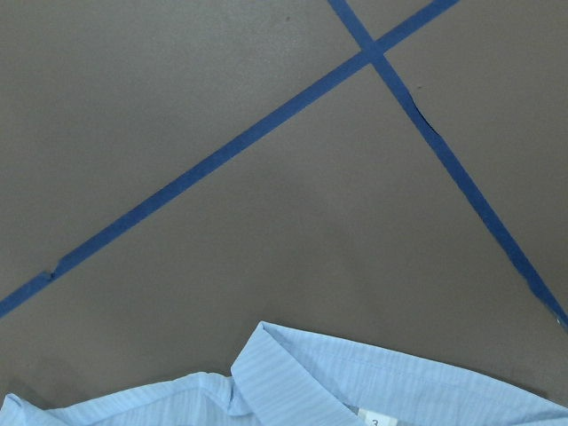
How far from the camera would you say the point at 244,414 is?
The point at 244,414 sits 10.5 in from the camera.

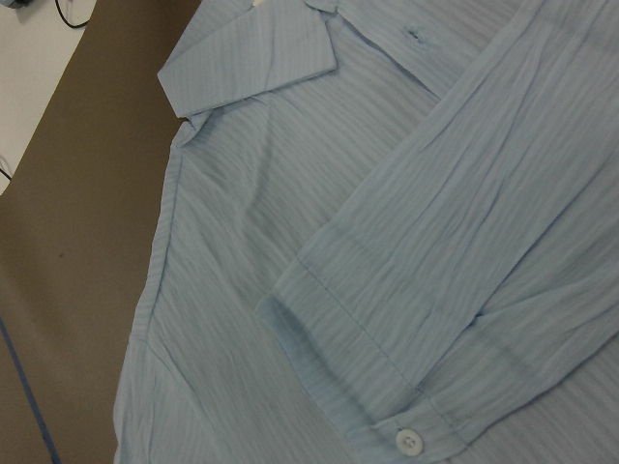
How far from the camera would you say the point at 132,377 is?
The point at 132,377 sits 12.5 in from the camera.

